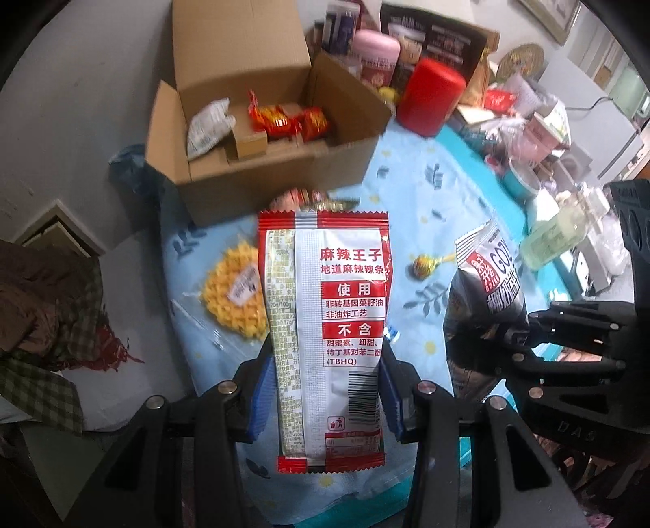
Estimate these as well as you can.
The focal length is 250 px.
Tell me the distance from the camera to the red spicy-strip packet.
~4.0 in.
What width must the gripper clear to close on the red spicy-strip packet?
~1.8 in.
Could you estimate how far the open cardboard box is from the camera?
~9.5 in.
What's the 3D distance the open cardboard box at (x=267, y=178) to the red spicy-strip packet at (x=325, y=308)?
~7.5 in.
